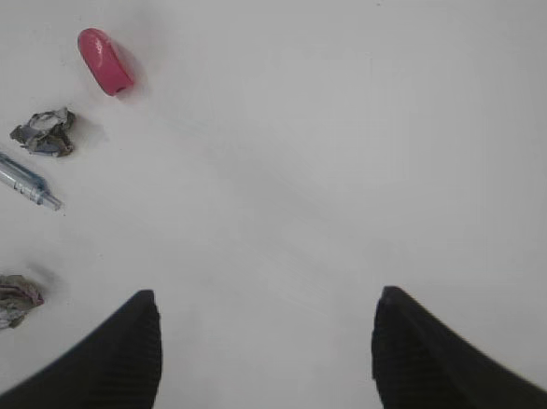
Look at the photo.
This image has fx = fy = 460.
Tell me the distance from the camera to the pink sharpener near (105,61).
A: 11 cm B: 28 cm C: 18 cm
Answer: B
In the wrist image, what vertical offset does the pink sharpener near (105,61) have from the end effector's pointing axis?
A: down 4 cm B: up 4 cm
Answer: B
The pink sharpener near (105,61) sits on which side of the fingers, left or right?
A: left B: right
Answer: A
